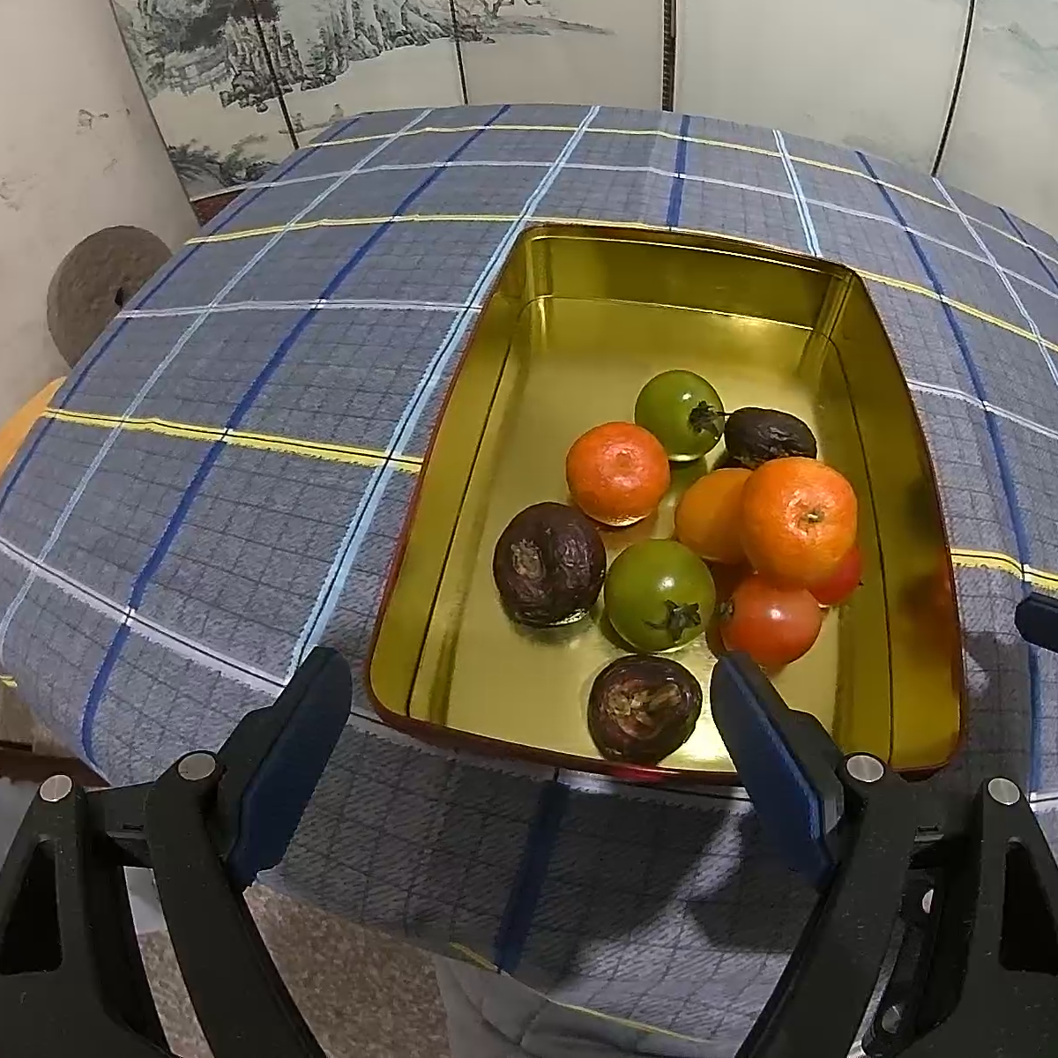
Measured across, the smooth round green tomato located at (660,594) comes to 0.035 m.
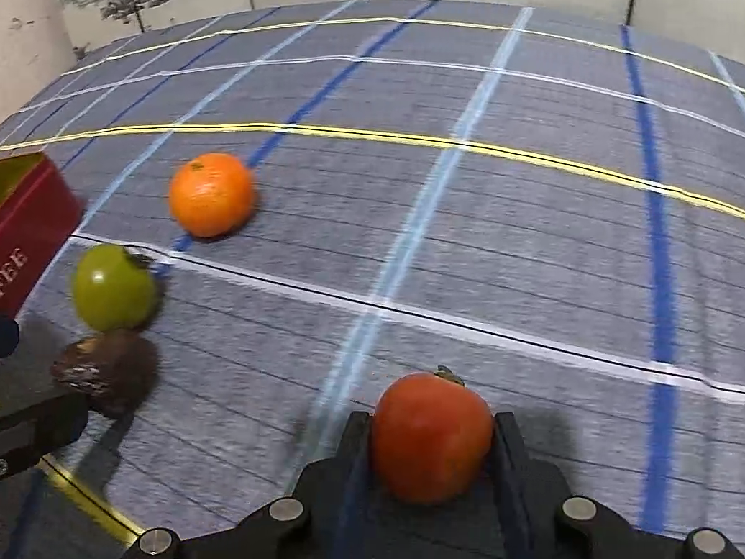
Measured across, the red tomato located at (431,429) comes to 0.031 m.
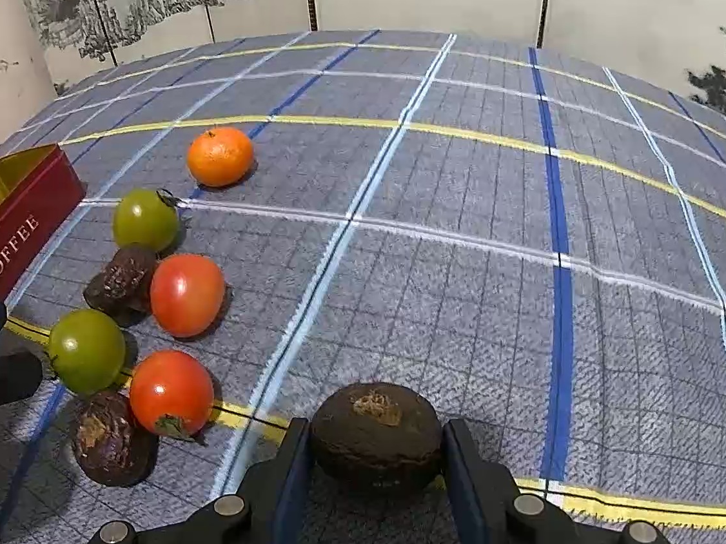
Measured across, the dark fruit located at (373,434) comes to 0.036 m.
